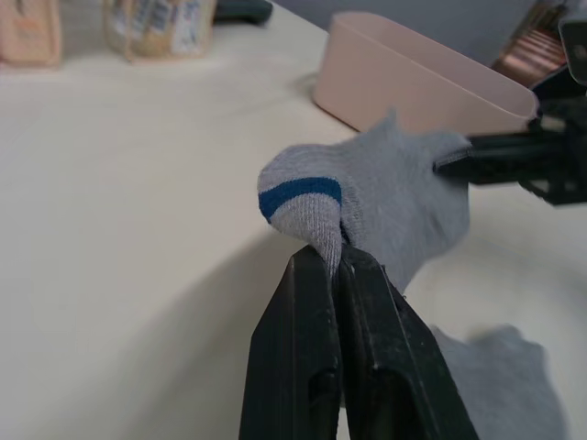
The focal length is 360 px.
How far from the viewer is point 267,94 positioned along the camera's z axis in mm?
420

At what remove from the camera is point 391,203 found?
6.18 inches

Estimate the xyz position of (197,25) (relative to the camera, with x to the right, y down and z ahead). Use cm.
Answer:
(-11.0, -22.2, 41.3)

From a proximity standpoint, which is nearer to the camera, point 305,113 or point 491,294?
point 491,294

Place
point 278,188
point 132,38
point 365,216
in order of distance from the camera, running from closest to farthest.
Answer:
1. point 278,188
2. point 365,216
3. point 132,38

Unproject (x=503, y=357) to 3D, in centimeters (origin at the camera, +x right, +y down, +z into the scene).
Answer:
(12.9, 8.6, 22.0)

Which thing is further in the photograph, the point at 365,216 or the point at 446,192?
the point at 446,192

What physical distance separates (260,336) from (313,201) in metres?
0.039

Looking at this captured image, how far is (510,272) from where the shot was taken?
305mm

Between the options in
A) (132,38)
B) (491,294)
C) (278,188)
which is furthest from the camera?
(132,38)

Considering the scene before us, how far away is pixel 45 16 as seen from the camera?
0.971ft

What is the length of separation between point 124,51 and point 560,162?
394mm

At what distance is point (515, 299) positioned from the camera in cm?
28.0

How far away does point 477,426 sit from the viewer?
7.18 inches

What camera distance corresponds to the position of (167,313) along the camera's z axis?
0.608ft

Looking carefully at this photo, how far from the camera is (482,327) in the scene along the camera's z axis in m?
0.244

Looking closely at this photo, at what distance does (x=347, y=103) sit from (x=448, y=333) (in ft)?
0.900

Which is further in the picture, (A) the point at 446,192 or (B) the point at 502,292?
(B) the point at 502,292

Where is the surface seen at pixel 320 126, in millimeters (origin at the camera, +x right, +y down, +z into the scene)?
(30, -102, 400)

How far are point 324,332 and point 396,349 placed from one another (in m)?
0.012

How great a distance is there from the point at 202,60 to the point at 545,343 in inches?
17.52

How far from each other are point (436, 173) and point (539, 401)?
146 millimetres

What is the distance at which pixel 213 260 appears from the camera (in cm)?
22.0
